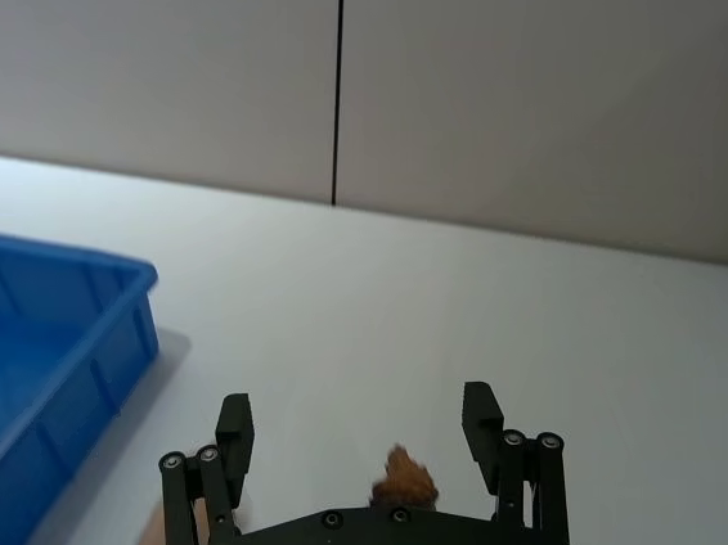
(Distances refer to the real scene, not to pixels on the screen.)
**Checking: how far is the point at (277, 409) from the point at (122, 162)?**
Around 39.0 centimetres.

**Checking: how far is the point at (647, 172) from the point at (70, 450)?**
Around 49.7 centimetres.

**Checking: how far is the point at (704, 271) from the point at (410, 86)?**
Around 32.5 centimetres.

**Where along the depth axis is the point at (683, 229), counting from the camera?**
The point at (683, 229) sits about 48.7 centimetres away.

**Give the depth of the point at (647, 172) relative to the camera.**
Close to 46.4 centimetres.

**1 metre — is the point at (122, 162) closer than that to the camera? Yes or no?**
Yes.

